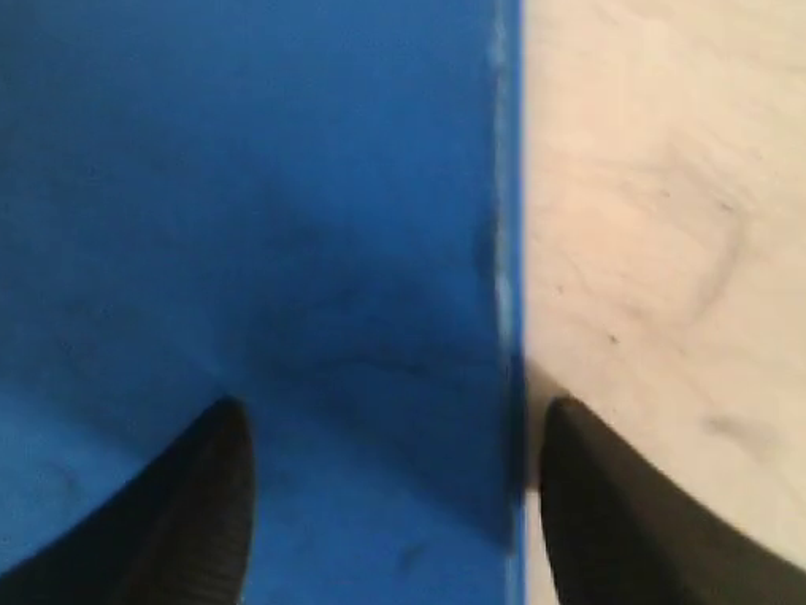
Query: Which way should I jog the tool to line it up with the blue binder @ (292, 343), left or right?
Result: left
